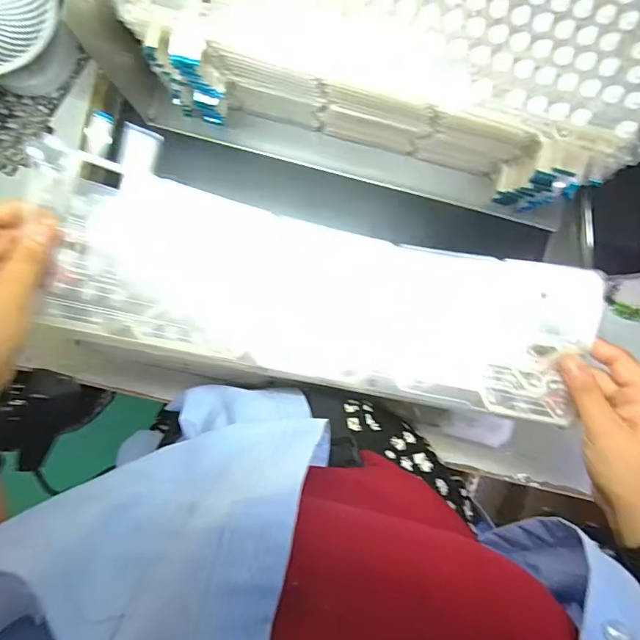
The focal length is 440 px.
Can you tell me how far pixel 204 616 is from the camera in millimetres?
162

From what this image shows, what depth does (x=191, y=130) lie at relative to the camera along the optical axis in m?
0.487

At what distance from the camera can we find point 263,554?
0.177 metres

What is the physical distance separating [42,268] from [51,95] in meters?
0.282

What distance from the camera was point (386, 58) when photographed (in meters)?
0.374

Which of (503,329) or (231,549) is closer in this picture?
(231,549)

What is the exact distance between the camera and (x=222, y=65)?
1.259 feet

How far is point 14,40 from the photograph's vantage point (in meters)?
0.374

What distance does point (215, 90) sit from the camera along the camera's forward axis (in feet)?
1.315

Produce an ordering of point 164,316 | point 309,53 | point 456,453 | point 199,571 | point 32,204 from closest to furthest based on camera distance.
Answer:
point 199,571 → point 32,204 → point 164,316 → point 309,53 → point 456,453

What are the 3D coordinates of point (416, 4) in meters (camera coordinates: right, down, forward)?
(0.076, -0.248, 0.348)

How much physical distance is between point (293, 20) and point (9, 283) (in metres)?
0.293

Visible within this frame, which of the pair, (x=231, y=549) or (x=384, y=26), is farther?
(x=384, y=26)

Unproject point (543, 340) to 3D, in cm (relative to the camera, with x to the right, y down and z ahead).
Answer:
(17.6, 1.6, 34.7)

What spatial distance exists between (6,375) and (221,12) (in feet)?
1.021

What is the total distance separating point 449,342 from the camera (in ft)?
1.208

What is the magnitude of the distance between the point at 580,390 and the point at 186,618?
29.6 centimetres

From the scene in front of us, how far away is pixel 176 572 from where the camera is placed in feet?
0.555

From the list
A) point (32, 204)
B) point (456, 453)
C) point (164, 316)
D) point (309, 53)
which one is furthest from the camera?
point (456, 453)

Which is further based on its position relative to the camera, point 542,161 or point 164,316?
point 542,161

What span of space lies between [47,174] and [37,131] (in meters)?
0.242

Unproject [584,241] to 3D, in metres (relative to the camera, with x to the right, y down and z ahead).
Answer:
(0.301, -0.089, 0.502)

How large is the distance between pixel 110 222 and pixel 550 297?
1.114 ft
